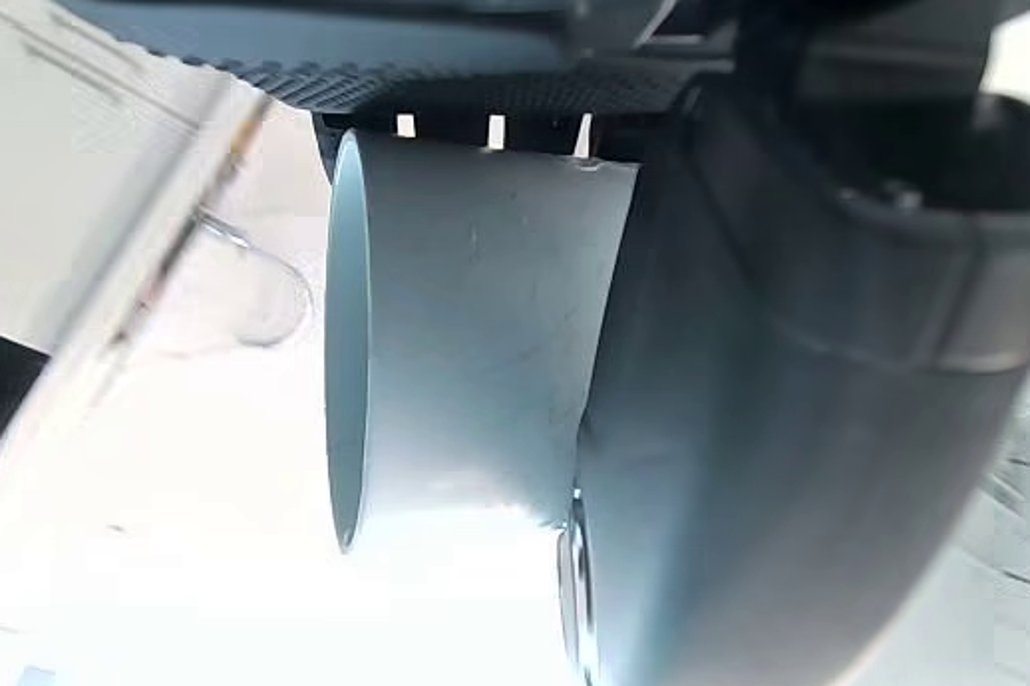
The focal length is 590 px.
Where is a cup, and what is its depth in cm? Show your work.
Position in the image: (476, 329)
Opposite edges: (441, 543), (488, 150)
Size in pixels = sqrt((488 - 441)^2 + (543 - 150)^2) = 396 px
Physical size: about 6.4 cm
Distance = focal length * physical size / size in pixels = 590 * 6.4 / 396 = 9.5 cm
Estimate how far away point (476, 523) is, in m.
0.09
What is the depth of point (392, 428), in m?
0.08
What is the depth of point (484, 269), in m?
0.09
